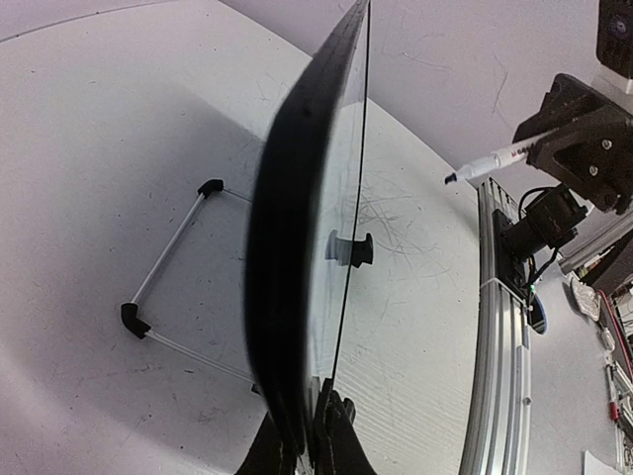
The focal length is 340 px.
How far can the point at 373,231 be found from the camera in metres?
0.386

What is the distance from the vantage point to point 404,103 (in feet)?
2.089

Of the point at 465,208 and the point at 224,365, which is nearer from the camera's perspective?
the point at 224,365

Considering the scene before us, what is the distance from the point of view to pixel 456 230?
495 mm

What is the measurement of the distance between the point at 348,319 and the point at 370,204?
0.555 ft

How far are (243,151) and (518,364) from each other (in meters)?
0.432

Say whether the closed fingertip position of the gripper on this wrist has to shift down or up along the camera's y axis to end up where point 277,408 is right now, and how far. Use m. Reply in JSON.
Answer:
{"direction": "up", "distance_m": 0.022}

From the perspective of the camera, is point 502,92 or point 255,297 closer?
point 255,297

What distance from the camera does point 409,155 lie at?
1.845ft

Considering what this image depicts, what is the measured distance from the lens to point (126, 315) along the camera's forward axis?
0.197 metres

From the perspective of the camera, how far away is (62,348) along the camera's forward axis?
16.4 centimetres

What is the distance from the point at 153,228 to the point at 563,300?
0.792 meters

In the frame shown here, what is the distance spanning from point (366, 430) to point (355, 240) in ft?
0.645

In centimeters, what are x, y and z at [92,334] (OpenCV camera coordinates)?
(-13.9, 6.7, 18.0)

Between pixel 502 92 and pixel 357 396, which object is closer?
pixel 357 396

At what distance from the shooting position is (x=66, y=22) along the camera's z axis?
33.6 centimetres

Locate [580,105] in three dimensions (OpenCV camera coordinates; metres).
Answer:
(0.185, -0.086, 0.166)

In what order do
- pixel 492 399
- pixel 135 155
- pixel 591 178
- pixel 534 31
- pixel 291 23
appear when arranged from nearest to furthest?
pixel 591 178 < pixel 135 155 < pixel 492 399 < pixel 534 31 < pixel 291 23

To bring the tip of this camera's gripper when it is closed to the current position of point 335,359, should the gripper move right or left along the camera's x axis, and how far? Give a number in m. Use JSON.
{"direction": "right", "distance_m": 0.022}

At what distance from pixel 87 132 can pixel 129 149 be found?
49 mm

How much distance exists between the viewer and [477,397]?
30.9cm

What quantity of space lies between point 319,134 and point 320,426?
6.7 centimetres

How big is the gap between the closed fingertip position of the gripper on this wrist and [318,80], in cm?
8.7

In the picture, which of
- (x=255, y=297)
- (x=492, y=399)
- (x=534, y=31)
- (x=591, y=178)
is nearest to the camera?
(x=255, y=297)

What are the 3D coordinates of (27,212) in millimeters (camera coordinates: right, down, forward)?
(-214, -15, 195)

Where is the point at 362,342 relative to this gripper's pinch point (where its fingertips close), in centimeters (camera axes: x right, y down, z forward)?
(4.8, 4.7, 19.2)

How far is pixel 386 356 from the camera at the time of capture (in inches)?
11.39
